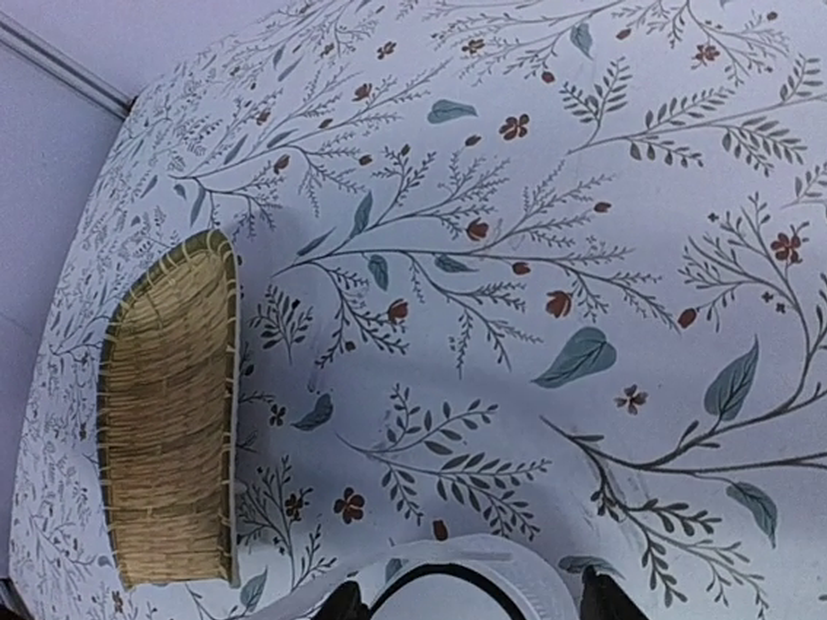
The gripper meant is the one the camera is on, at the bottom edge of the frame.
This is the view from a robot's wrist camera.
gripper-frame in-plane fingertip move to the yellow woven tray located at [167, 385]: Left: 20.3 cm / down: 6.0 cm.
